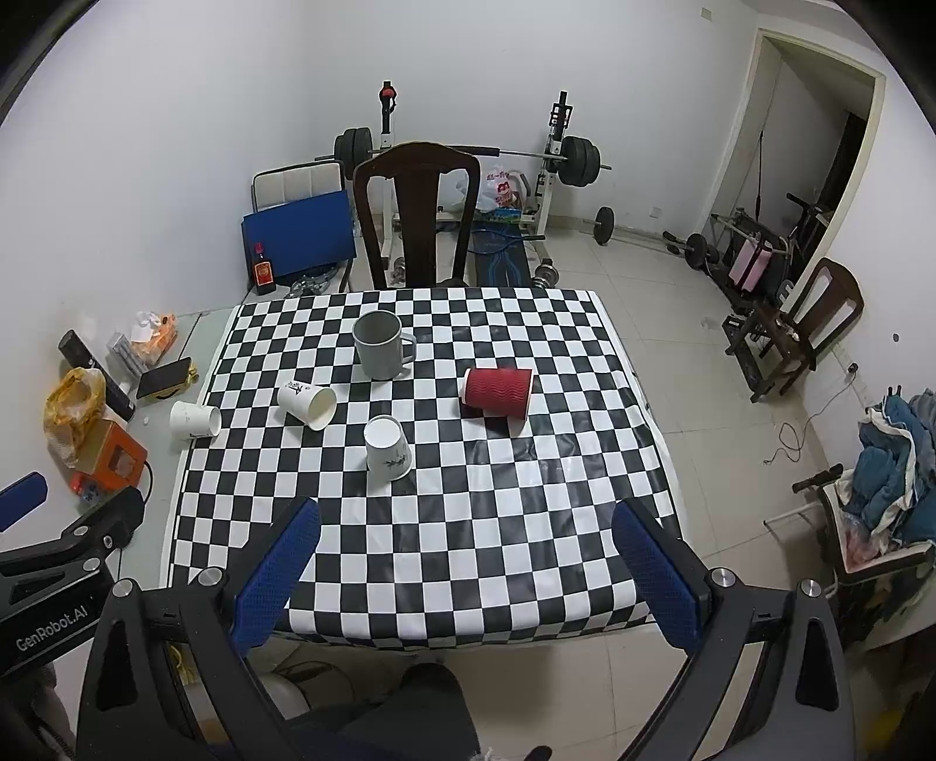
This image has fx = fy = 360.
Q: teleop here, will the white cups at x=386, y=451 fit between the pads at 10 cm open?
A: yes
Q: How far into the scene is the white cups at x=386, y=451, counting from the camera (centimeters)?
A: 46.8 cm
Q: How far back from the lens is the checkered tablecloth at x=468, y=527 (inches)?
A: 19.3 in
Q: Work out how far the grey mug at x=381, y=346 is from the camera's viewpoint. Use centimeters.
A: 56.0 cm
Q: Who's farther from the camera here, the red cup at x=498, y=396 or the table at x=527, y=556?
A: the red cup
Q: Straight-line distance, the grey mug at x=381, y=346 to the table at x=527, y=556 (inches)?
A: 15.3 in
